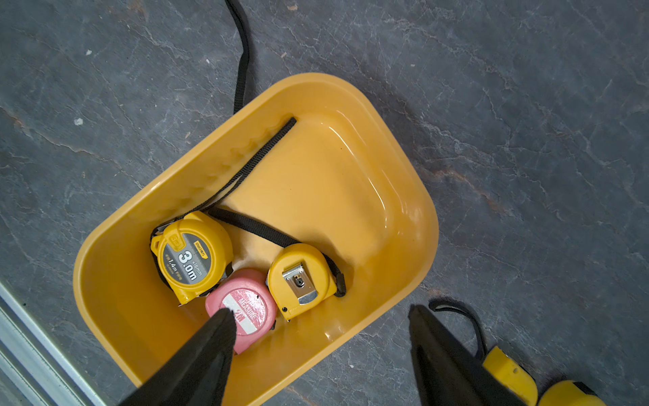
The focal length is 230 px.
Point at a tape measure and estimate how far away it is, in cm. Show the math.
Pixel: (192, 247)
Edge pixels: (175, 221), (213, 287)
Span in pixels = √((213 − 175)² + (287 − 221)²) = 76 px
True span ≈ 6.1 cm
Depth = focal length × true span ÷ span in pixels = 230 × 6.1 ÷ 76 = 18.5 cm
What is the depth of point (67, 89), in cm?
21.4
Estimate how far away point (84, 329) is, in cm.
23.3
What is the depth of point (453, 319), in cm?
24.0
